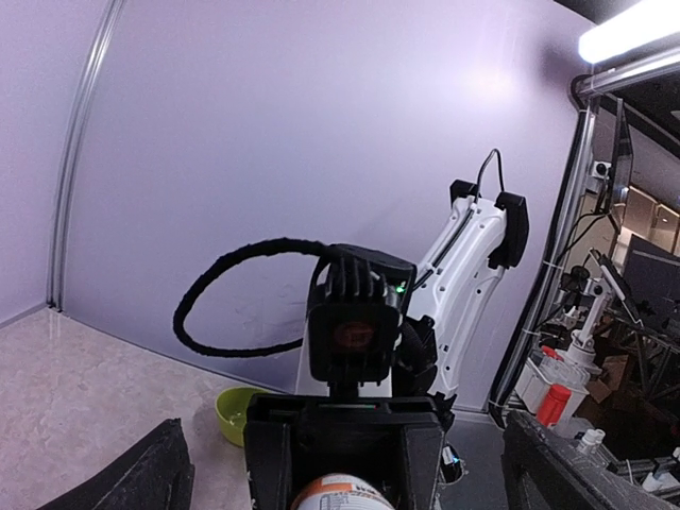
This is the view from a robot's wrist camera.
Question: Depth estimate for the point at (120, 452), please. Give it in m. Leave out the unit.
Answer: 0.376

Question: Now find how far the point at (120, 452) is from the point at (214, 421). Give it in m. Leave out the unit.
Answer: 0.161

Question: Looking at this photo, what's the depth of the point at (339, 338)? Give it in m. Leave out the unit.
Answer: 0.146

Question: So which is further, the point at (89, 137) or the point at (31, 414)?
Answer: point at (89, 137)

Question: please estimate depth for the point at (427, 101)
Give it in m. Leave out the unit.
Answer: 0.641

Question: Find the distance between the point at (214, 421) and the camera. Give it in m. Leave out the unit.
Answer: 0.510

